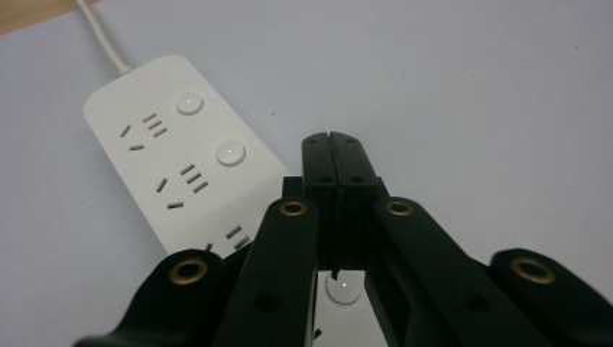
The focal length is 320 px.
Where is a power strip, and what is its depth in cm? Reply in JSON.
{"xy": [169, 148], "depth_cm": 16.3}
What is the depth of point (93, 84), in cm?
22.7
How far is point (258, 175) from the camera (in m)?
0.155
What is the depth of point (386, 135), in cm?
20.3
